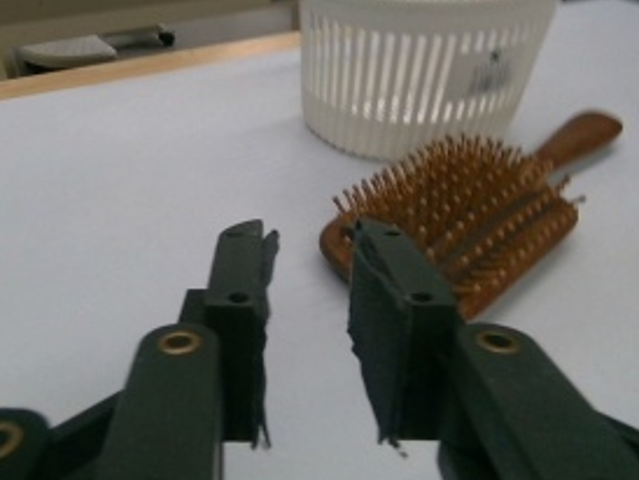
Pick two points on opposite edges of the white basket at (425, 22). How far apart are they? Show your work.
Physical span ~ 13.7 cm
Edges: (302, 57), (535, 57)
Span in the image = 535 - 302 = 233 px
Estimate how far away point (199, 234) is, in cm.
27.2
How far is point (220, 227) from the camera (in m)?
0.277
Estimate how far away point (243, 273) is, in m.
0.086
